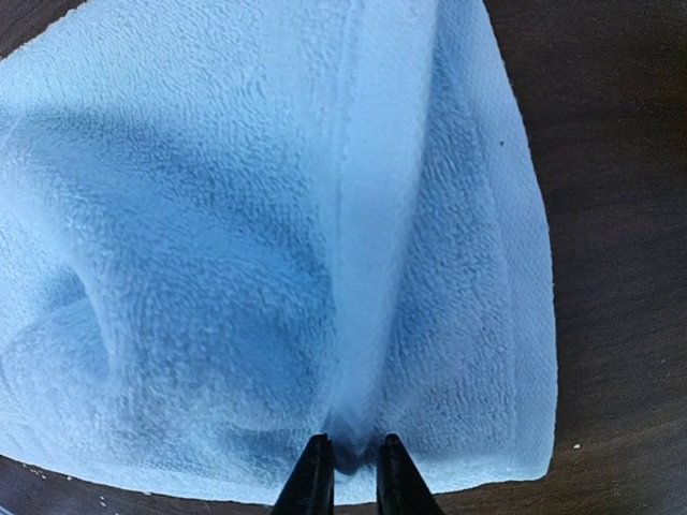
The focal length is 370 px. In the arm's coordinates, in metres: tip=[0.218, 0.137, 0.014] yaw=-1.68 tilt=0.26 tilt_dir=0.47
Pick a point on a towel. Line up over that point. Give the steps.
Towel: at (275, 233)
Going straight down, the gripper lands at: (354, 450)
Error right in the image ≈ -0.018 m
Error up in the image ≈ 0.060 m
Image right, in the arm's axes = (cos(yaw), sin(yaw)) = (cos(-1.68), sin(-1.68)) = (-0.109, -0.994)
Image up, in the arm's axes = (-sin(yaw), cos(yaw)) = (0.994, -0.109)
Move = error right × image right + error up × image up = -0.018 × (-0.109, -0.994) + 0.060 × (0.994, -0.109) = (0.062, 0.011) m
New position = tip + move = (0.218, 0.137) + (0.062, 0.011) = (0.280, 0.148) m
Length of the move = √(0.062² + 0.011²) = 0.063 m
Lined up before the move (within 0.02 m)? 0.063 ≥ 0.02, so no
